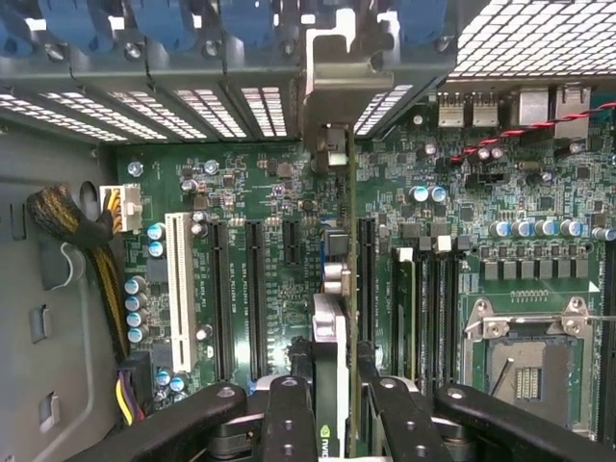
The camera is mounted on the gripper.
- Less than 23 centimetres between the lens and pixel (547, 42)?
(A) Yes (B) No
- A
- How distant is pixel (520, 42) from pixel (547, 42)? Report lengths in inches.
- 0.4 inches
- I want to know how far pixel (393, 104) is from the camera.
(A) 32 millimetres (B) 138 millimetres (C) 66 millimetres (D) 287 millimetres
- B
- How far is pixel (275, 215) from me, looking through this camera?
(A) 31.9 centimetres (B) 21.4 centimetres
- B
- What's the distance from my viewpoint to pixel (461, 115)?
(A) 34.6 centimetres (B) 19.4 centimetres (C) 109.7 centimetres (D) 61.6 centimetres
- B
